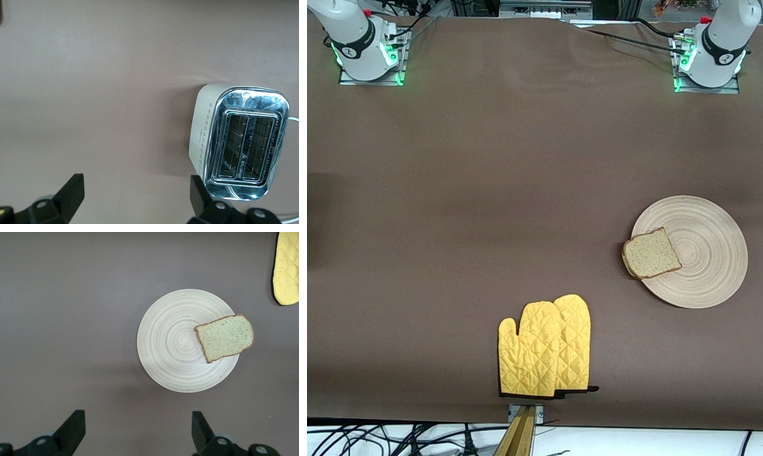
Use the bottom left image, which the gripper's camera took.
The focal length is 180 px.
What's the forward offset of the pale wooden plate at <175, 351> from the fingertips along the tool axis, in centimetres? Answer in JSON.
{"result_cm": 38.6}
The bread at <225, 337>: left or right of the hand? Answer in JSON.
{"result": "right"}
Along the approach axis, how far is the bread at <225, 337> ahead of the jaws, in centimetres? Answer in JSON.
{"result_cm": 34.8}
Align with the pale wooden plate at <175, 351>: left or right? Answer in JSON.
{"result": "right"}
